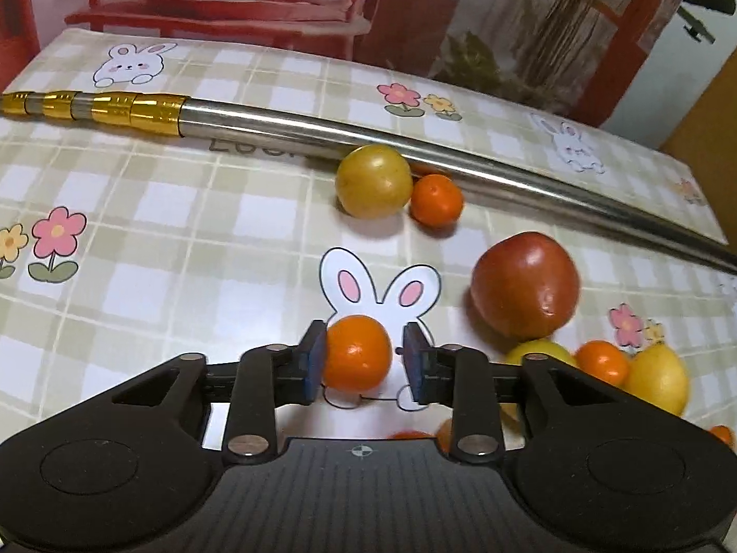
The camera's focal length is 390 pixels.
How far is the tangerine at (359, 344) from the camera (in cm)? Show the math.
Physical size ≈ 3.8 cm
Endpoints: (354, 394), (363, 315)
Apparent size = √((363 − 354)² + (394 − 315)²) = 80 px
Distance = focal length × physical size ÷ apparent size = 390 × 3.8 ÷ 80 = 18.5 cm
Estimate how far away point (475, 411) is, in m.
0.071
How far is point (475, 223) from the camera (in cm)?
27.5
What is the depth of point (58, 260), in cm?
18.2
